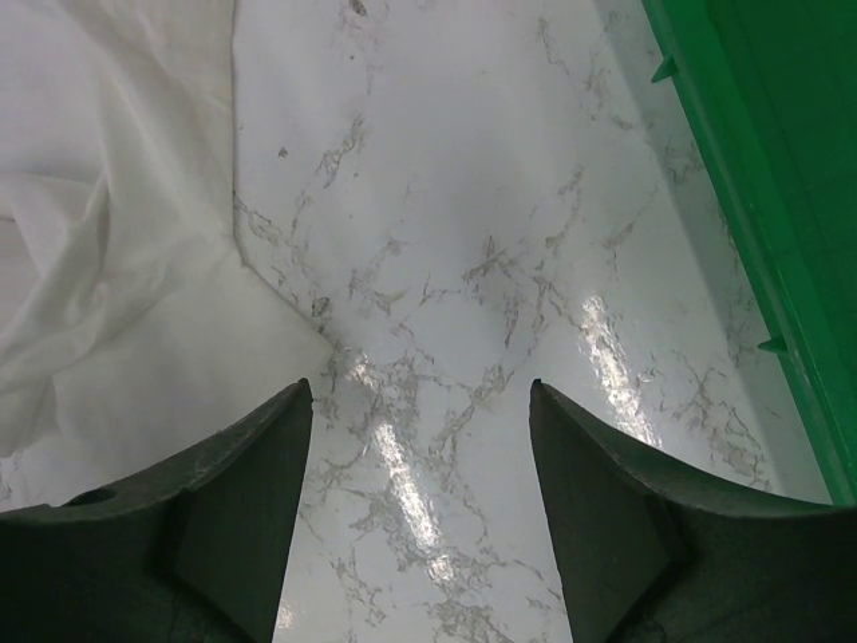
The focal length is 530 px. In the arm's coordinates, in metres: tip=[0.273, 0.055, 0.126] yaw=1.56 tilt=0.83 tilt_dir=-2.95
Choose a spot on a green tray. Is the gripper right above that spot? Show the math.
Green tray: pixel (763, 70)
Where the gripper would land: (472, 351)
Gap right in the image ≈ 0.128 m
Gap up in the image ≈ 0.124 m
Image right, in the arm's axes = (cos(yaw), sin(yaw)) = (cos(1.56), sin(1.56)) = (0.011, 1.000)
Image up, in the arm's axes = (-sin(yaw), cos(yaw)) = (-1.000, 0.011)
Move = gap right * image right + gap up * image up = 0.128 * (0.011, 1.000) + 0.124 * (-1.000, 0.011) = (-0.123, 0.129) m
Target = tip + move = (0.273, 0.055) + (-0.123, 0.129) = (0.150, 0.184) m
Length of the move = sqrt((-0.123)^2 + 0.129^2) = 0.178 m
Lined up (within 0.02 m)? 0.178 >= 0.02, so no
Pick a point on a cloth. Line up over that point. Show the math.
Cloth: pixel (143, 340)
Where the gripper would land: (472, 351)
Gap right in the image ≈ -0.187 m
Gap up in the image ≈ 0.004 m
Image right, in the arm's axes = (cos(yaw), sin(yaw)) = (cos(1.56), sin(1.56)) = (0.011, 1.000)
Image up, in the arm's axes = (-sin(yaw), cos(yaw)) = (-1.000, 0.011)
Move = gap right * image right + gap up * image up = -0.187 * (0.011, 1.000) + 0.004 * (-1.000, 0.011) = (-0.006, -0.187) m
Target = tip + move = (0.273, 0.055) + (-0.006, -0.187) = (0.267, -0.132) m
Length of the move = sqrt((-0.006)^2 + (-0.187)^2) = 0.187 m
Already lined up (within 0.02 m)? 0.187 >= 0.02, so no
